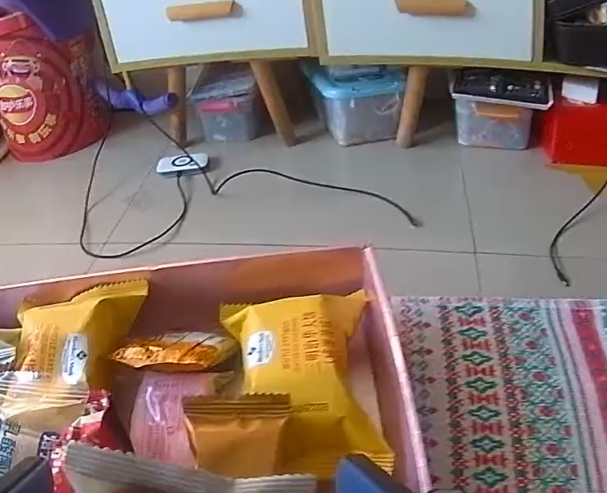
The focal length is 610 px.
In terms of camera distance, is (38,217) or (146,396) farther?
(38,217)

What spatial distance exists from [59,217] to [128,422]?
0.910 metres

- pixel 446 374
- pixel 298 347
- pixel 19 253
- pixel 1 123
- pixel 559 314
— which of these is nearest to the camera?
pixel 298 347

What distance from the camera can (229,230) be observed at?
38.77 inches

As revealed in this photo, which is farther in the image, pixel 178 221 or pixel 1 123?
pixel 1 123

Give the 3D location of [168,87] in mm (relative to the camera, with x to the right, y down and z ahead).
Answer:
(-256, -320, 1161)

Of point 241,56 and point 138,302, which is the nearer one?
point 138,302

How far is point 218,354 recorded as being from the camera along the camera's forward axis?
0.270 metres

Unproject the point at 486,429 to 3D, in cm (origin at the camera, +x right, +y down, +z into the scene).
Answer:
(8.7, 8.2, 26.6)

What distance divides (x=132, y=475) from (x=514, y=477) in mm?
171

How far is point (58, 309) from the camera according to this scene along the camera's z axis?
0.906ft

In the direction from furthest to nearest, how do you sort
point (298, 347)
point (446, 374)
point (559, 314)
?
point (559, 314) → point (446, 374) → point (298, 347)

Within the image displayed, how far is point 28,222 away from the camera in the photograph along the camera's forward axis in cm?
106.8

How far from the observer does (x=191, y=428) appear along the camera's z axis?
0.207m

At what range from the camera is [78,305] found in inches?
10.91

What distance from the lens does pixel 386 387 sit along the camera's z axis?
0.861 ft

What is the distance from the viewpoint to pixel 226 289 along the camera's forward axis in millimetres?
311

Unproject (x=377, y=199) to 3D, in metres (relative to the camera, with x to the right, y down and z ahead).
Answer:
(0.126, -0.080, 1.027)

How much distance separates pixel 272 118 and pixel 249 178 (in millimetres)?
149

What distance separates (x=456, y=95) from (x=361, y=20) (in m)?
0.212

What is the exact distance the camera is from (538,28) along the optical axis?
0.951 m

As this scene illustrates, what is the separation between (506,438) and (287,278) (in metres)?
0.135

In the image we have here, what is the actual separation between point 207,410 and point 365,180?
0.895m
